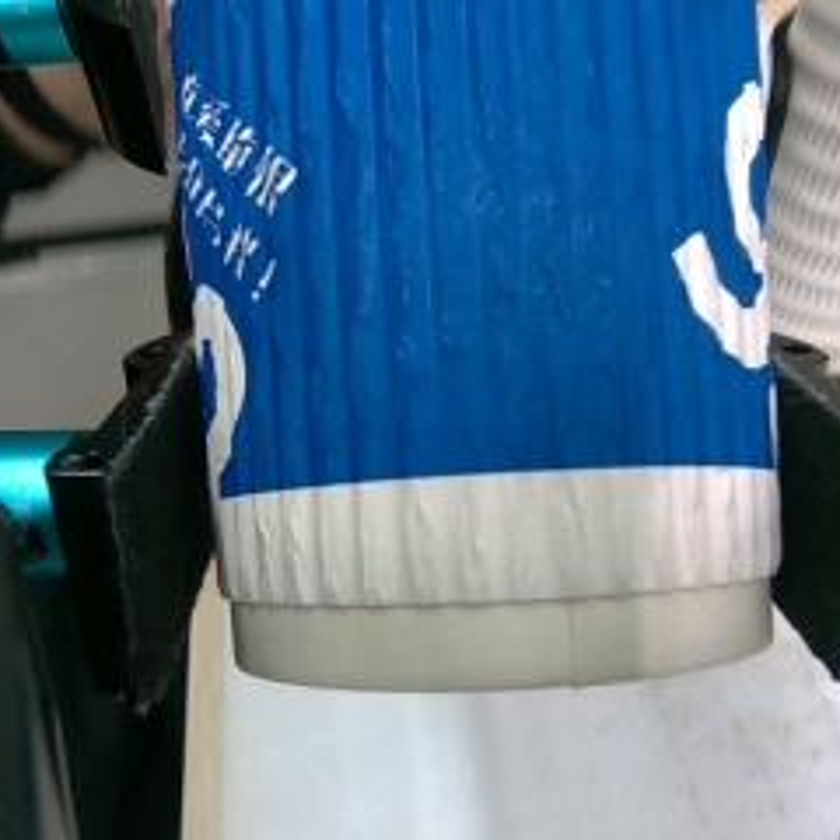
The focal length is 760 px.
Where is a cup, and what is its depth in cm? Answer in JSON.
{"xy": [470, 264], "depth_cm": 7.1}
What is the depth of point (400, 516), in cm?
7.3
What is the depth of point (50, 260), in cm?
162.3
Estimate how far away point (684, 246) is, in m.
0.073
